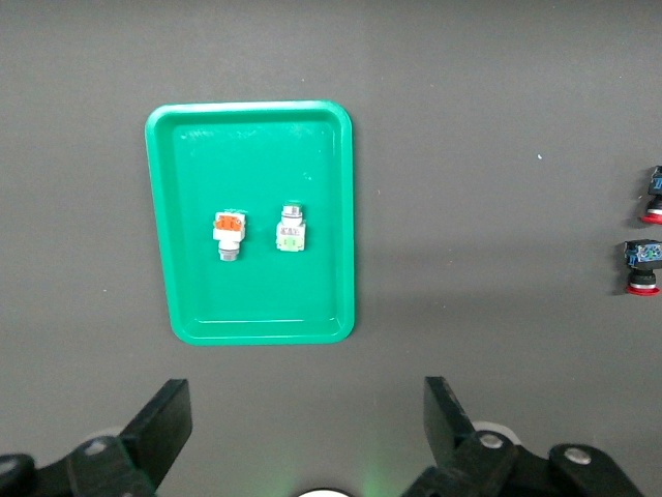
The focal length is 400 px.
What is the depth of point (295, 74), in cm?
51.6
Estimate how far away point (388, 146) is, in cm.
53.8
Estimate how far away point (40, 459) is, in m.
0.668
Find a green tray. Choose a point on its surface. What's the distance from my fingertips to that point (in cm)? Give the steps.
Where the fingertips would meet: at (308, 404), depth ≈ 16.4 cm
Green tray: at (253, 157), depth ≈ 54.1 cm
Forward = object depth - fingertip depth = 54.1 - 16.4 = 37.7 cm
Right of the fingertips ≈ -9.8 cm
Down from the fingertips ≈ -19.0 cm
Distance = sqrt(forward^2 + right^2 + down^2) = sqrt(37.7^2 + (-9.8)^2 + (-19.0)^2) = 43.3 cm
